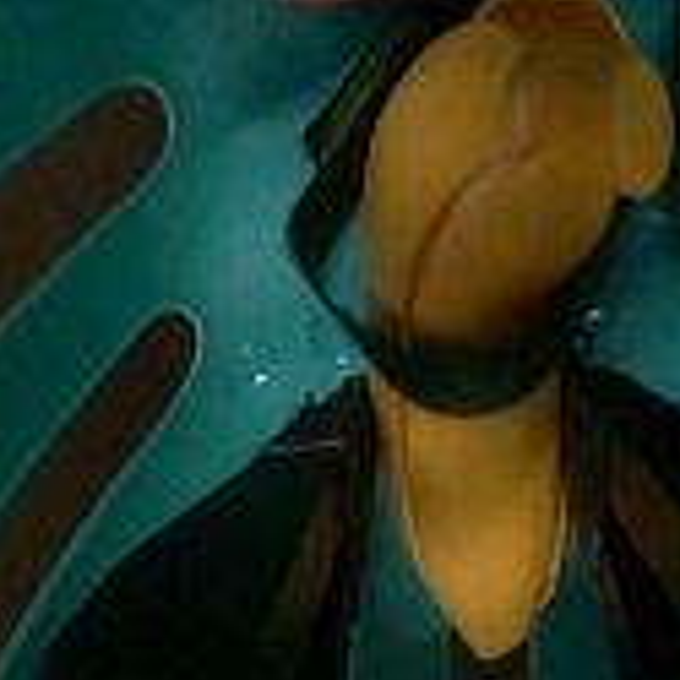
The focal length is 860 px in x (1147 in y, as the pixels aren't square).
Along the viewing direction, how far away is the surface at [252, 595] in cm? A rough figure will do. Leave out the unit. 8
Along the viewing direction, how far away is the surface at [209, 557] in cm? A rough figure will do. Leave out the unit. 9
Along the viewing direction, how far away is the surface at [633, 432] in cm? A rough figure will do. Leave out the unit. 11
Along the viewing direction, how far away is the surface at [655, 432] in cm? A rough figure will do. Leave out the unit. 11
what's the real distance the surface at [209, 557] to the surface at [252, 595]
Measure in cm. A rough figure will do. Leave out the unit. 1
